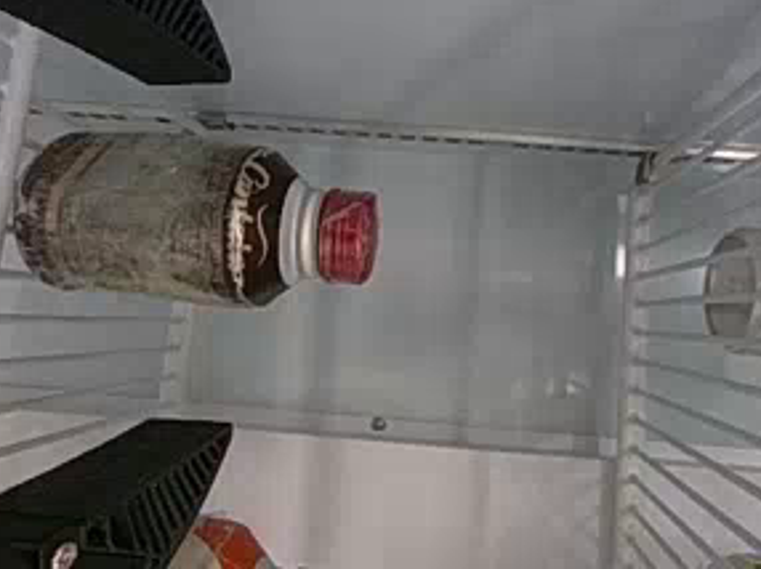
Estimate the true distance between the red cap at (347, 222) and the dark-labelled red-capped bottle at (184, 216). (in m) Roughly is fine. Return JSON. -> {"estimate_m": 0.06}
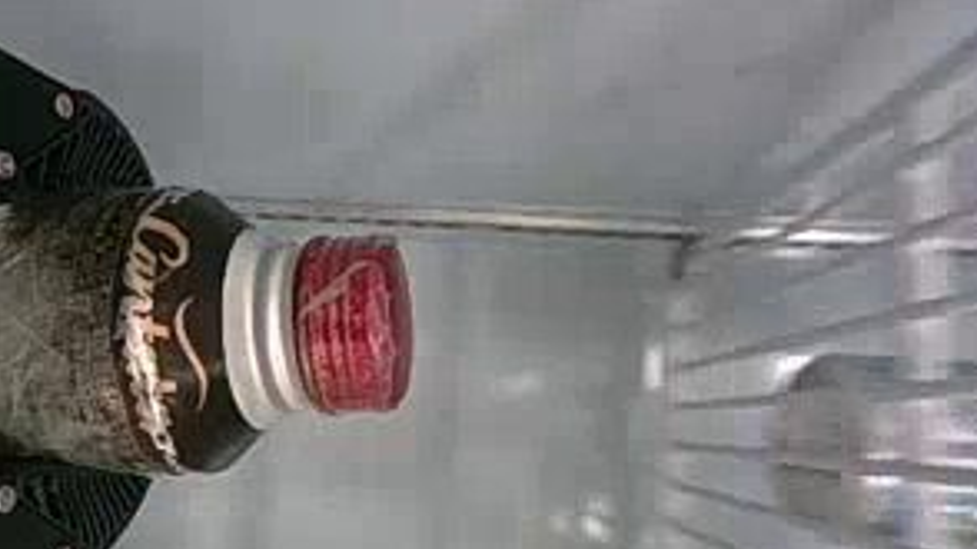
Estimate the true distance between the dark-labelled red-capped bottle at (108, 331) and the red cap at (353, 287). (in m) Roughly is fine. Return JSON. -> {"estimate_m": 0.04}
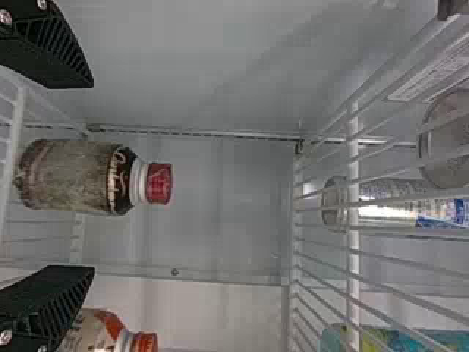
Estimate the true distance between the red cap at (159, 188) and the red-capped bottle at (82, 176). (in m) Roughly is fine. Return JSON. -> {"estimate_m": 0.06}
